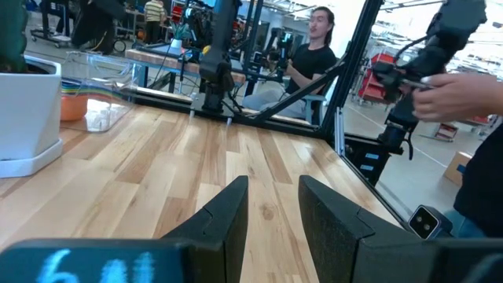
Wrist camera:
1. What left/right and up/down correction puts the white pot at (30, 95) dead ahead of the jaws (cm)?
Needs 28.4 centimeters left and 0.6 centimeters up to point at the white pot at (30, 95).
2. remaining TCP advance to the white pot at (30, 95) (cm)?
Roughly 21.2 centimeters.
